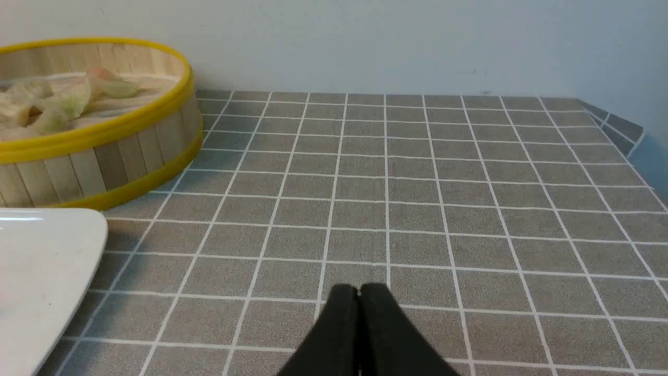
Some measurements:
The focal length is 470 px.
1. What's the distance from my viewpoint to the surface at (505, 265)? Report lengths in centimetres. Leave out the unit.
35.3
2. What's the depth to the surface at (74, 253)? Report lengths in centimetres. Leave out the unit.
33.8
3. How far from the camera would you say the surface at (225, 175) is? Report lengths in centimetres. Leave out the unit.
45.1
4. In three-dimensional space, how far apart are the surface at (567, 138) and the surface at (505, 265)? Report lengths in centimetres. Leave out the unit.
23.0
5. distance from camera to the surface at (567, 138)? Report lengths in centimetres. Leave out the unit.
51.3
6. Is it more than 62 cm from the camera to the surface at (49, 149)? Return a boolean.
False
